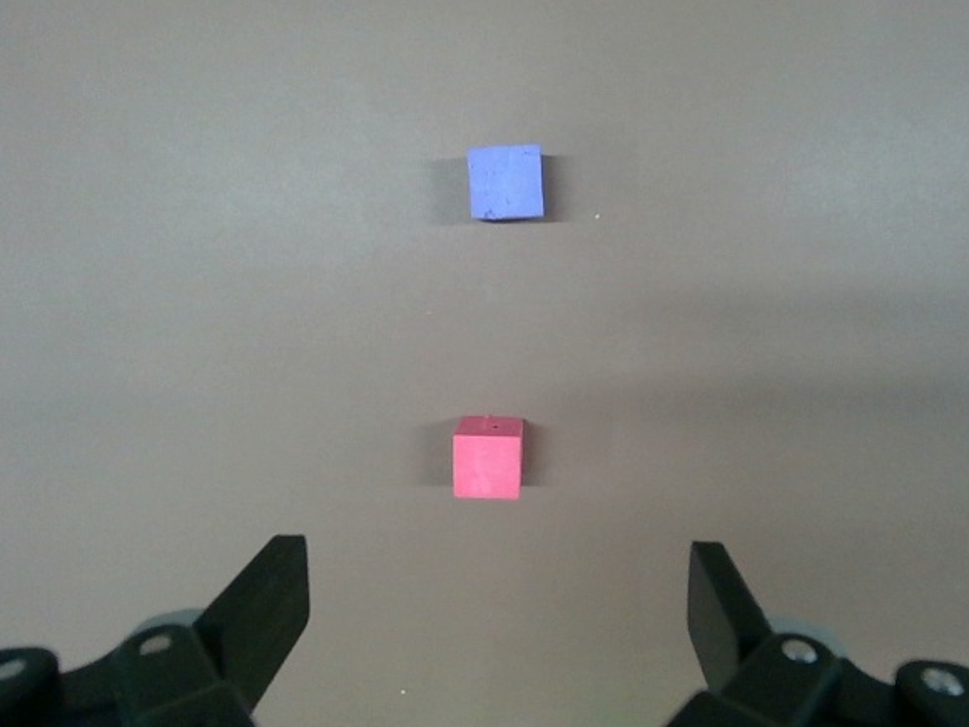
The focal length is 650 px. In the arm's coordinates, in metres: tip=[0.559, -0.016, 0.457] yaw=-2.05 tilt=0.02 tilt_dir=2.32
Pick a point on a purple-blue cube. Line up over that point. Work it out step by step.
Purple-blue cube: pixel (503, 171)
Spot straight below the gripper: (533, 345)
Error right in the image ≈ -0.020 m
Error up in the image ≈ 0.156 m
Image right, in the arm's axes = (cos(yaw), sin(yaw)) = (cos(-2.05), sin(-2.05)) = (-0.461, -0.887)
Image up, in the arm's axes = (-sin(yaw), cos(yaw)) = (0.887, -0.461)
Move = error right · image right + error up · image up = -0.020 · (-0.461, -0.887) + 0.156 · (0.887, -0.461) = (0.148, -0.054) m
New position = tip + move = (0.559, -0.016) + (0.148, -0.054) = (0.707, -0.070) m
Distance to move = √(0.148² + (-0.054)²) = 0.158 m
Lined up before the move (within 0.02 m)? 0.158 ≥ 0.02, so no
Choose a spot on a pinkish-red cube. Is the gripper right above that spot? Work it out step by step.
Pinkish-red cube: pixel (488, 442)
Spot straight below the gripper: (533, 345)
Error right in the image ≈ -0.040 m
Error up in the image ≈ -0.079 m
Image right, in the arm's axes = (cos(yaw), sin(yaw)) = (cos(-2.05), sin(-2.05)) = (-0.461, -0.887)
Image up, in the arm's axes = (-sin(yaw), cos(yaw)) = (0.887, -0.461)
Move = error right · image right + error up · image up = -0.040 · (-0.461, -0.887) + (-0.079) · (0.887, -0.461) = (-0.052, 0.072) m
New position = tip + move = (0.559, -0.016) + (-0.052, 0.072) = (0.507, 0.056) m
Distance to move = √((-0.052)² + 0.072²) = 0.089 m
Lined up (within 0.02 m)? 0.089 ≥ 0.02, so no
